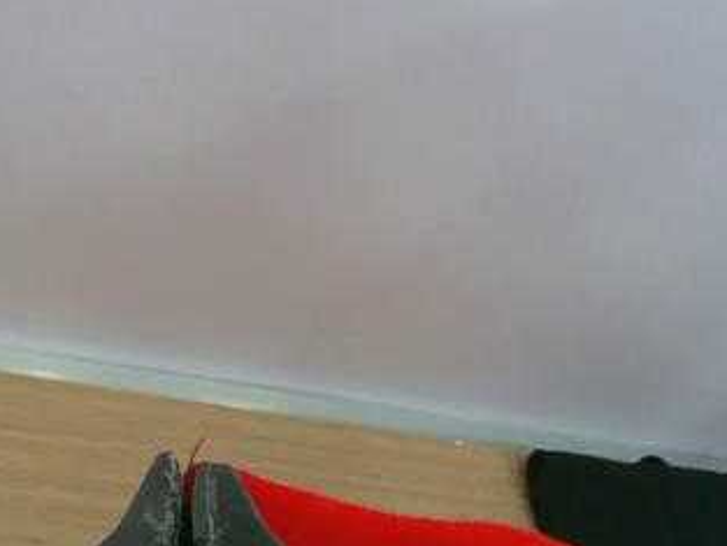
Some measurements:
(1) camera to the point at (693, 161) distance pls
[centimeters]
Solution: approx. 69.2 cm
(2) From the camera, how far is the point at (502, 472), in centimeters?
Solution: approx. 86.9 cm
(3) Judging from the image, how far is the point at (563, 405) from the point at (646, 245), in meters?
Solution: approx. 0.220 m
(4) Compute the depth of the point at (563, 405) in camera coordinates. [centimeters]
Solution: approx. 91.3 cm
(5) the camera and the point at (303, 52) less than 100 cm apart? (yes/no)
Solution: yes
